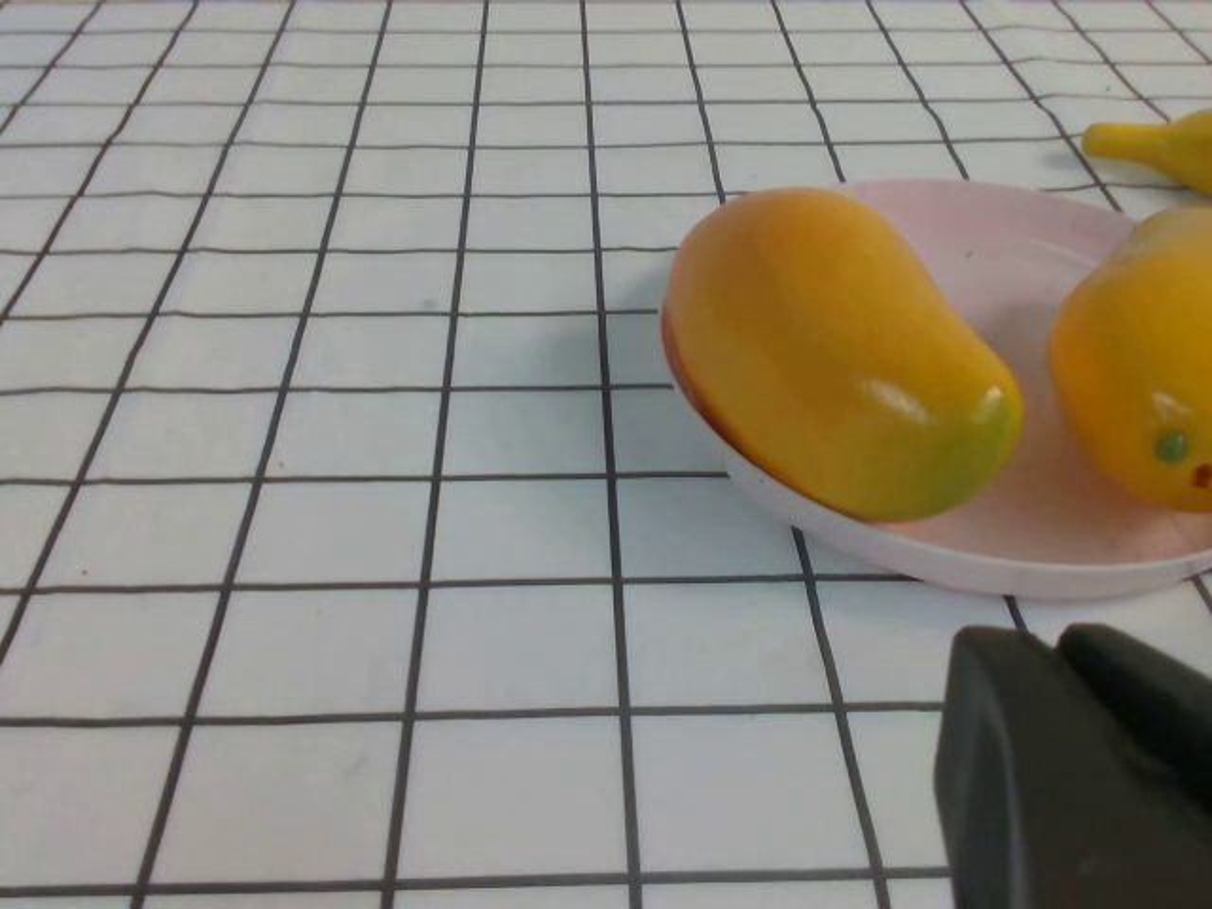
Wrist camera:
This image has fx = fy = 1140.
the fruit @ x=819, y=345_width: 6.3 centimeters
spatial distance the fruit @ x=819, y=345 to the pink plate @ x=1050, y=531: 8.4 centimeters
